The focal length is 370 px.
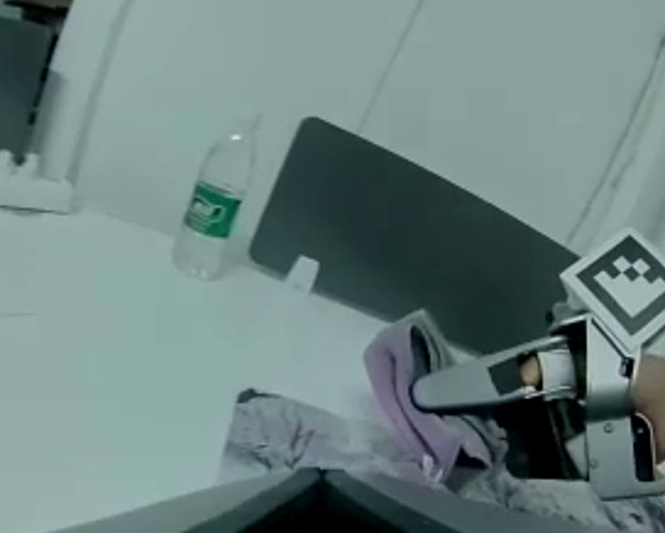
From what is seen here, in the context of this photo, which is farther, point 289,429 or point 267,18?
point 267,18

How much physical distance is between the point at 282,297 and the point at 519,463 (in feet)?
1.27

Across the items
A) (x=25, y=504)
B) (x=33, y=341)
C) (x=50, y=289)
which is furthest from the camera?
(x=50, y=289)

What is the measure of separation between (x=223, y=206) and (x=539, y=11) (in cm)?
68.5

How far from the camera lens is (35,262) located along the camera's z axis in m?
0.33

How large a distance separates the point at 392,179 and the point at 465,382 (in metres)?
0.37

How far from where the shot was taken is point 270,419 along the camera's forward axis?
290 mm

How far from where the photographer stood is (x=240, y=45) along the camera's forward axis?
1.876ft

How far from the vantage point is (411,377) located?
0.821 feet

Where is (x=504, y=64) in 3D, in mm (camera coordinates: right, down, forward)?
(319, -377, 614)

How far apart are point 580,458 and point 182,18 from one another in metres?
0.77

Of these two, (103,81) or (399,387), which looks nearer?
(399,387)

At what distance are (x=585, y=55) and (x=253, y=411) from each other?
0.85m

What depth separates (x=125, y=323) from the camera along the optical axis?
1.044 ft

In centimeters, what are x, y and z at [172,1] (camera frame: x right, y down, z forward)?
(-26.9, -46.3, 53.5)

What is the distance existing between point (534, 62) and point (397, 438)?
2.299 ft

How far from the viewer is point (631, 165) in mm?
603

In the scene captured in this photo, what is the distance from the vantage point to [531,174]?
68.0 centimetres

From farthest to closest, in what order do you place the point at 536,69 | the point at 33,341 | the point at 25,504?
the point at 536,69 → the point at 33,341 → the point at 25,504

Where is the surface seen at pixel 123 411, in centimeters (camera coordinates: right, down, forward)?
(-14.8, 10.2, 22.7)

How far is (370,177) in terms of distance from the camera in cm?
53.7

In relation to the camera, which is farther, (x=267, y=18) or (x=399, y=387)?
(x=267, y=18)

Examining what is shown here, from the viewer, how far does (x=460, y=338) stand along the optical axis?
25.06 inches
